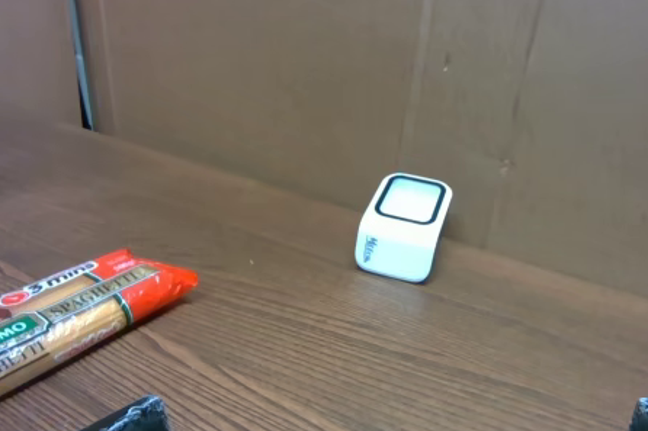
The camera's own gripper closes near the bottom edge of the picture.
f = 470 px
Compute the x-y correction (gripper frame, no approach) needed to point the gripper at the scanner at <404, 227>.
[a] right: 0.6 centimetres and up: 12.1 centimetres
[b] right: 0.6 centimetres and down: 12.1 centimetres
[b]

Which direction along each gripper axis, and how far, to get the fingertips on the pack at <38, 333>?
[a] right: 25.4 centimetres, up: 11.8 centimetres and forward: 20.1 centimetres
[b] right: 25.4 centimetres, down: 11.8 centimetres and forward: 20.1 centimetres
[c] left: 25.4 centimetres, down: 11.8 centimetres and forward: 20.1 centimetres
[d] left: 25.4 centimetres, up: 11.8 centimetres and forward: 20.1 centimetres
[c]

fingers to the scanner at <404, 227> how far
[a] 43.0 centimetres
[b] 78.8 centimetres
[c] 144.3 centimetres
[a]

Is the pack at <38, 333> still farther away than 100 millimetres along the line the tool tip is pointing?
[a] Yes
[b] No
[a]

